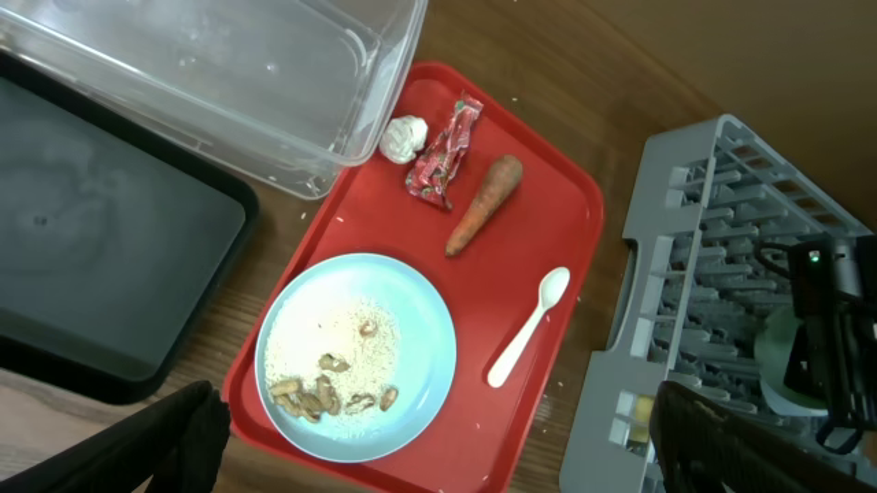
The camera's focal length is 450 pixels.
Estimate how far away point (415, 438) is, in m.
0.433
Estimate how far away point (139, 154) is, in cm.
35.8
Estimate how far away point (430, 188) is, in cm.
45.2
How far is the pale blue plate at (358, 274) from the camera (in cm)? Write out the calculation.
Real size ~ 18.4 cm
Opposite edges: (355, 254), (355, 462)
Apparent size = 462 - 254 = 208 px
Distance from the camera = focal length * real size / apparent size = 450 * 18.4 / 208 = 39.8 cm
